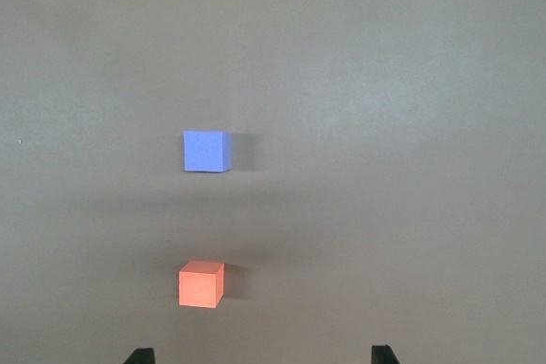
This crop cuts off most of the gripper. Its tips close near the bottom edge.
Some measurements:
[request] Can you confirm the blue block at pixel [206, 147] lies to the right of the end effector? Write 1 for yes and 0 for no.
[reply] 0
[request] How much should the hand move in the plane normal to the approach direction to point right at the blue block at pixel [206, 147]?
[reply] left: 4.3 in, up: 4.8 in
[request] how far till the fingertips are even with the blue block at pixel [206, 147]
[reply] ~16.2 in
